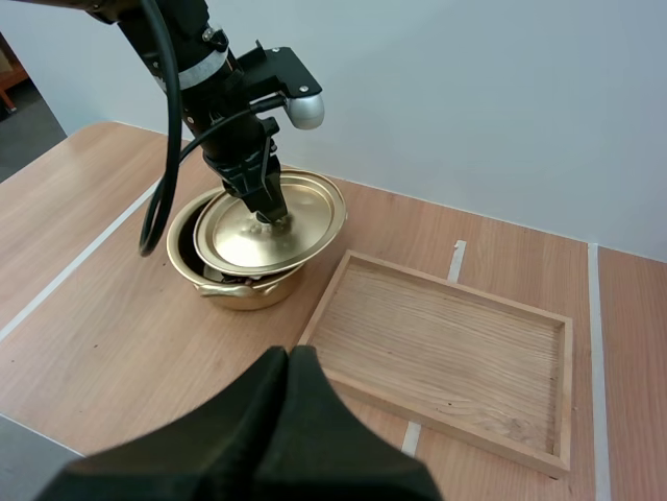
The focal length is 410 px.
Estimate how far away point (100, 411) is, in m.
0.389
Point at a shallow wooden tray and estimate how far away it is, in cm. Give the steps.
Pixel: (469, 362)
Opposite edges: (320, 301), (570, 401)
Span in the image = sqrt((570 - 320)^2 + (401 - 301)^2) = 269 px
Real span: about 26.2 cm
Depth = focal length * real span / span in the image = 410 * 26.2 / 269 = 39.9 cm
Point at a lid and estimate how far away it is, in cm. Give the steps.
Pixel: (242, 245)
Opposite edges: (197, 252), (342, 198)
Span in the image = sqrt((342 - 197)^2 + (252 - 198)^2) = 155 px
Real span: about 16.8 cm
Depth = focal length * real span / span in the image = 410 * 16.8 / 155 = 44.4 cm
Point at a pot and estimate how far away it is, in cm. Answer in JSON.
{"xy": [237, 292], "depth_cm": 39.9}
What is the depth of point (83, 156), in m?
0.657
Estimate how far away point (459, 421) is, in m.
0.365
